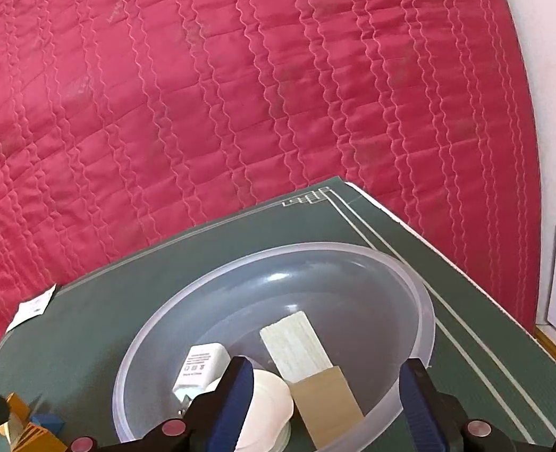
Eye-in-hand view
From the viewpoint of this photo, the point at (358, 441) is eleven centimetres away.
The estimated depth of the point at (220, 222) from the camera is fifty-eight centimetres.
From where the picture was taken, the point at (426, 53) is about fifty-three centimetres away.
